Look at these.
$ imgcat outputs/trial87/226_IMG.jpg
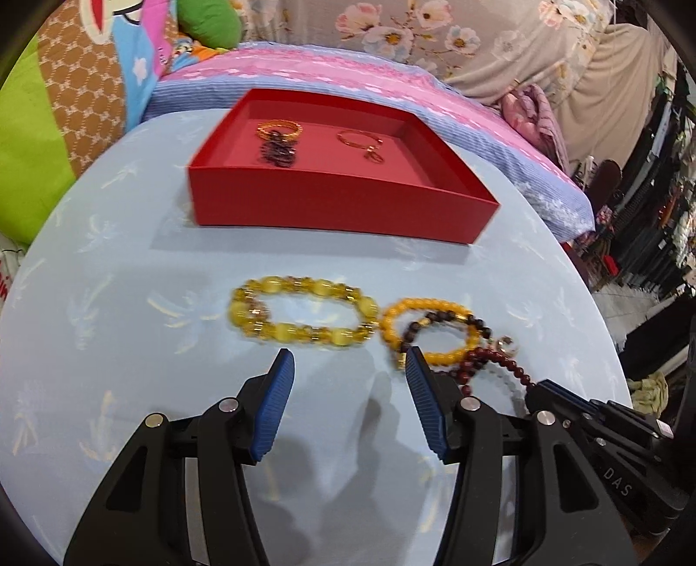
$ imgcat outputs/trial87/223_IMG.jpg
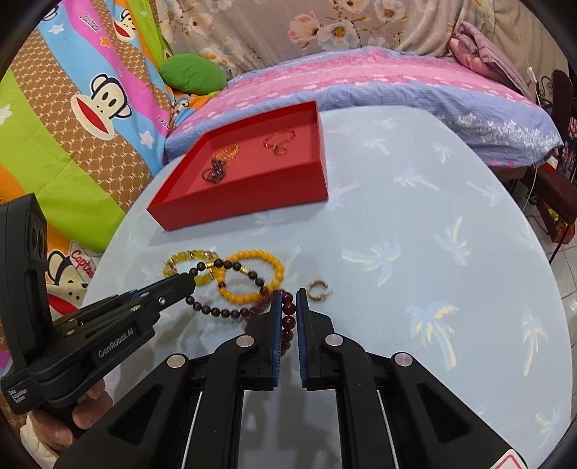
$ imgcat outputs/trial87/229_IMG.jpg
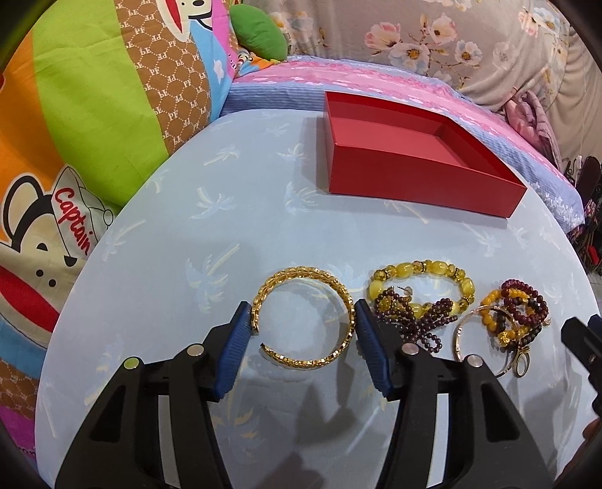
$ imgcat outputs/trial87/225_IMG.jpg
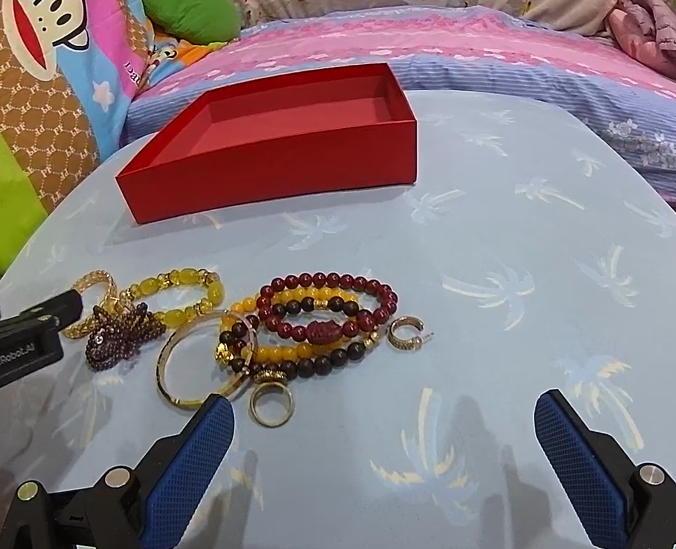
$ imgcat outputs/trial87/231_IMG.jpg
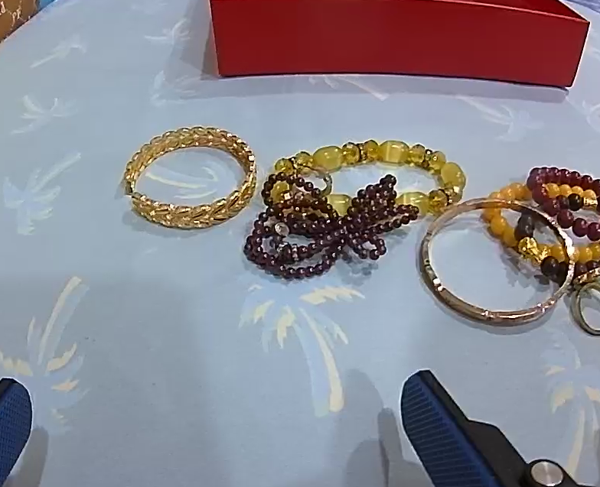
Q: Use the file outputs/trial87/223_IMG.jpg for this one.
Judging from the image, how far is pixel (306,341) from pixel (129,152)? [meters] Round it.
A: 0.59 m
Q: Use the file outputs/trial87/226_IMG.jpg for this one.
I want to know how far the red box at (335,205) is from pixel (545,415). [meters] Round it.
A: 0.17 m
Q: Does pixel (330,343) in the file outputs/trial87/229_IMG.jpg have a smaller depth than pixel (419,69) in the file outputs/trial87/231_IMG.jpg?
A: Yep
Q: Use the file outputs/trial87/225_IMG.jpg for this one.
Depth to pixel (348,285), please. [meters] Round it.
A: 0.20 m
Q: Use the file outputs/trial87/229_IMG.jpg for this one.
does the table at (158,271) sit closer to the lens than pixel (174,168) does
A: Yep
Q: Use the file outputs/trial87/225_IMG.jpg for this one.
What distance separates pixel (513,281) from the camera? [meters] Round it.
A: 0.19 m
